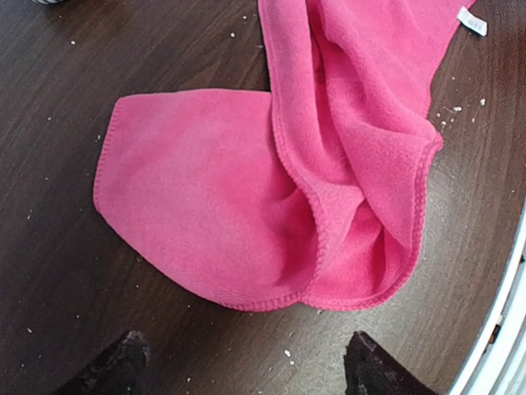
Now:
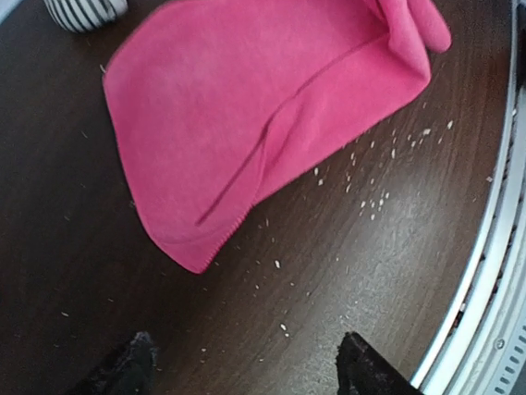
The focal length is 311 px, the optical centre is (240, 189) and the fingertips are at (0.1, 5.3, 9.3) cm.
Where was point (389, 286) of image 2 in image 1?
[418, 301]
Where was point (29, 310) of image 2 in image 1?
out of view
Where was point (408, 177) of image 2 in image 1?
[440, 161]
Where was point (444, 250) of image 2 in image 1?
[481, 252]
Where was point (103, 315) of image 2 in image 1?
[70, 332]
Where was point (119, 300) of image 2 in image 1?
[87, 315]
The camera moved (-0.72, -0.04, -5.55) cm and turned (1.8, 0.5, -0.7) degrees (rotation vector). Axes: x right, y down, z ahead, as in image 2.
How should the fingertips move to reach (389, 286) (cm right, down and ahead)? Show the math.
In image 1: (418, 301)
Lens distortion: too large to triangulate
Depth by eye ≈ 22.8 cm
Right of the camera ≈ 12.3 cm
Down from the camera ≈ 7.9 cm
From the fingertips = (right, down, depth) - fingertips = (12.3, 7.9, 22.8) - (0.1, 5.3, 9.3) = (12.2, 2.6, 13.5) cm
Would closing now pinch that exact spot? no
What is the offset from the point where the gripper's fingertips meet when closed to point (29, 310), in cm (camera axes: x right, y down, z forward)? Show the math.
In image 1: out of view, so can't triangulate
Depth by eye ≈ 23.8 cm
Right of the camera ≈ -20.5 cm
Down from the camera ≈ 11.7 cm
From the fingertips = (right, down, depth) - fingertips = (-20.5, 11.7, 23.8) - (0.1, 5.3, 9.3) = (-20.6, 6.4, 14.5) cm
Would closing now pinch that exact spot? no
